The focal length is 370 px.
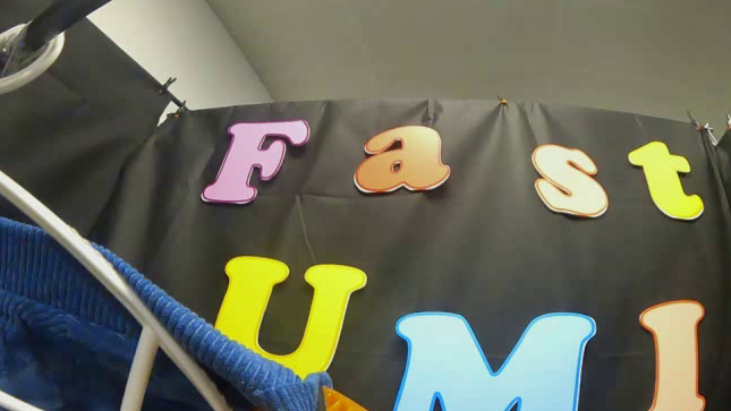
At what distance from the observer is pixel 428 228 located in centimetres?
71.7

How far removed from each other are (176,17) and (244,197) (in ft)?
5.926

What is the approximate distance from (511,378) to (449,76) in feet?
7.332

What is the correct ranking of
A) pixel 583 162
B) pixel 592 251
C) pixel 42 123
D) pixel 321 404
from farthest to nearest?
pixel 42 123, pixel 583 162, pixel 592 251, pixel 321 404

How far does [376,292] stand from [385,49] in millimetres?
2037

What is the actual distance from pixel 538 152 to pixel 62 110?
61.92 inches

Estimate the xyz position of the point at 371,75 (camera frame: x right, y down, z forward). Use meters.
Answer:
(0.065, -1.031, 2.401)

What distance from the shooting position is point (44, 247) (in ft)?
0.385

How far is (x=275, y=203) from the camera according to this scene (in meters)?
0.853

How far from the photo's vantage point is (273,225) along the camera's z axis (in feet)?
2.629

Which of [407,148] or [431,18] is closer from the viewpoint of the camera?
[407,148]

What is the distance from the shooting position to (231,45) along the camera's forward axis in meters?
2.245

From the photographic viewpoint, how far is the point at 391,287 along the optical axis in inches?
25.12

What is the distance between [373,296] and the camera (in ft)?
2.068

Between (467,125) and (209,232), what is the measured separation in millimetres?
725

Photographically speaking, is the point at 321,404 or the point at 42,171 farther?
the point at 42,171

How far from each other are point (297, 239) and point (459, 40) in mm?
1909

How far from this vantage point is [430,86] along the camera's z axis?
2389mm

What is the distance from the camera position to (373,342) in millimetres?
564

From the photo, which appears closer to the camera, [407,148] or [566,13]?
[407,148]

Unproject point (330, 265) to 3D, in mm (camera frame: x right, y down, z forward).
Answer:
(-66, 131, 691)

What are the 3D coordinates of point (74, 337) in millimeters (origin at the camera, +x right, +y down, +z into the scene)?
(-139, 73, 123)

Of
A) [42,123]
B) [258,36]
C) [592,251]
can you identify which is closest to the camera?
[592,251]
